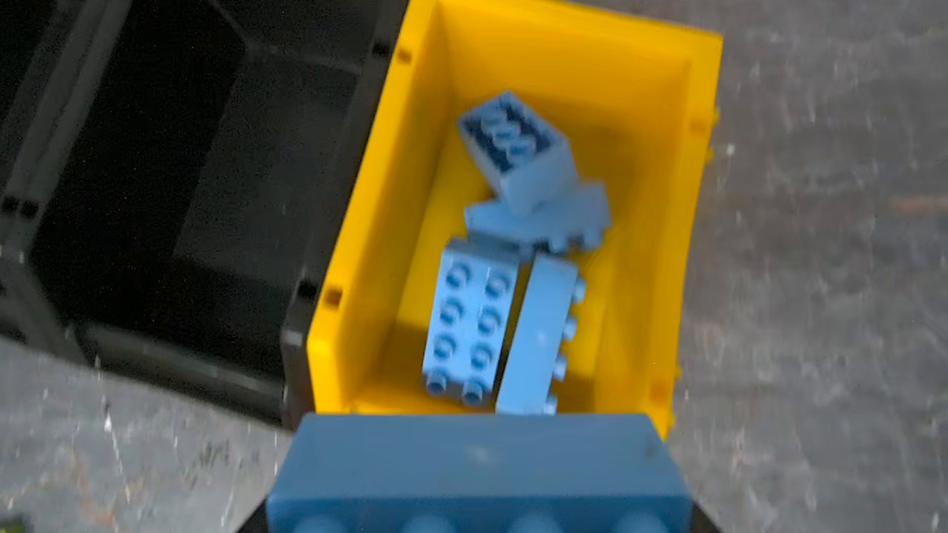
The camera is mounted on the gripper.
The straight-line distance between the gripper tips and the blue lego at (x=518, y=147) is 5.8 inches.
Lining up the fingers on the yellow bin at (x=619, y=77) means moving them 2.4 inches to the right and 1.6 inches up.
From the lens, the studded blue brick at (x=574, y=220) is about 8.7 inches away.
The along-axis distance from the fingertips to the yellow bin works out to 6.0 inches.
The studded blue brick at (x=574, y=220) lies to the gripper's right.
